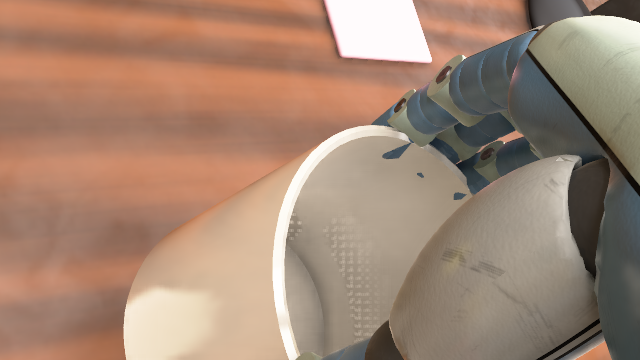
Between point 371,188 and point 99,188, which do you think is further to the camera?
point 99,188

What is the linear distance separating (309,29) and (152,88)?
5.57 inches

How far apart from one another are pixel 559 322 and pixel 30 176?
0.287 m

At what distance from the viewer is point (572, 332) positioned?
74 millimetres

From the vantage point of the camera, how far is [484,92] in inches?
5.18

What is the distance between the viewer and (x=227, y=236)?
0.152 metres

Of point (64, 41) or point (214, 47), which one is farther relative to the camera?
point (214, 47)

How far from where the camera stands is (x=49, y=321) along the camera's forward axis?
281mm

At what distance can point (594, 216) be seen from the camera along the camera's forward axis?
7.1 cm

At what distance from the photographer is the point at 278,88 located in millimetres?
408

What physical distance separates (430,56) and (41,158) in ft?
1.063

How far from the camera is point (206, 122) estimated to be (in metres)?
0.367

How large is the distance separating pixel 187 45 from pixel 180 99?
1.59 inches

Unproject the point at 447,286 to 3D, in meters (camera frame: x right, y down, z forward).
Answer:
(0.017, 0.014, 0.081)

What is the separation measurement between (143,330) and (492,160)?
11.7 cm

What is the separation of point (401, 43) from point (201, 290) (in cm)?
37.7

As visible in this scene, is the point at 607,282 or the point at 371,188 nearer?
the point at 607,282

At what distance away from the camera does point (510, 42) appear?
124 millimetres

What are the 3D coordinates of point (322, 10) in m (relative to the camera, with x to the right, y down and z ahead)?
(0.002, -0.132, 0.459)

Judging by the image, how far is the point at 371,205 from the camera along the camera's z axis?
0.205 meters

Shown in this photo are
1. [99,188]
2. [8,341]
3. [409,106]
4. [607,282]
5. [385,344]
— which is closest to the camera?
[607,282]

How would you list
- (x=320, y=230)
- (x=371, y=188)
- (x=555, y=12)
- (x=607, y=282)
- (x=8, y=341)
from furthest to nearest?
(x=555, y=12)
(x=8, y=341)
(x=320, y=230)
(x=371, y=188)
(x=607, y=282)

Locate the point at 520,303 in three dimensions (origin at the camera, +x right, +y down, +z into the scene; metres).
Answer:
(0.025, 0.015, 0.074)
